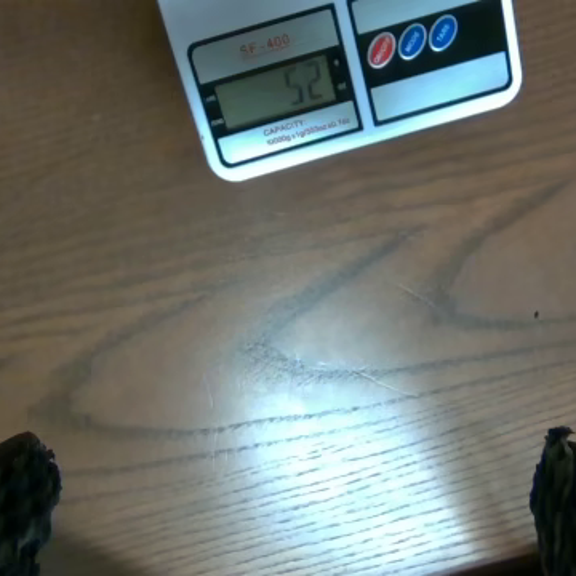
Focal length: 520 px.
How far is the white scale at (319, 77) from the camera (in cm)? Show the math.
Real size ≈ 15.4 cm
Edge pixels: (186, 90), (519, 90)
Apparent size = 519 − 186 = 333 px
Depth = focal length × real size ÷ apparent size = 520 × 15.4 ÷ 333 = 24.0 cm
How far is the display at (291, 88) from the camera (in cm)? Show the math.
Real size ≈ 5.1 cm
Edge pixels: (221, 109), (330, 77)
Apparent size = √((330 − 221)² + (109 − 77)²) = 114 px
Depth = focal length × real size ÷ apparent size = 520 × 5.1 ÷ 114 = 23.3 cm
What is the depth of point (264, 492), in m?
0.285
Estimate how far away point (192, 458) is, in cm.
28.0
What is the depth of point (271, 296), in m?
0.268
